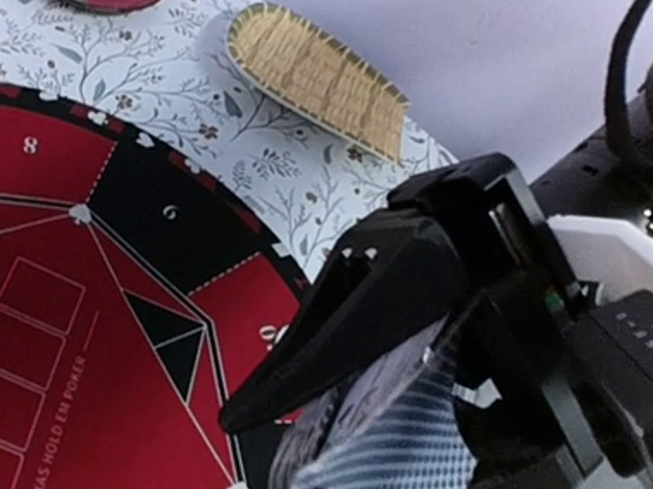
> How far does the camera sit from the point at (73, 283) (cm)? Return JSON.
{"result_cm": 33.0}
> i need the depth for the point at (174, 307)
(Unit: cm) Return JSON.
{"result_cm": 36.3}
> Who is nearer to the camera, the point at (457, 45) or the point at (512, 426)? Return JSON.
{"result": "point at (512, 426)"}
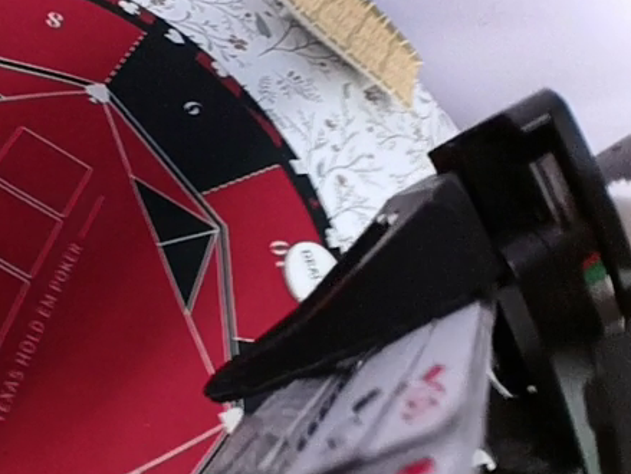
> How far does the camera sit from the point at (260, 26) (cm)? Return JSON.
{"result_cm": 41.3}
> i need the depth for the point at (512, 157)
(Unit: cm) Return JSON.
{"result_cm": 9.8}
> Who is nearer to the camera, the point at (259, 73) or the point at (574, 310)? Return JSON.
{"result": "point at (574, 310)"}
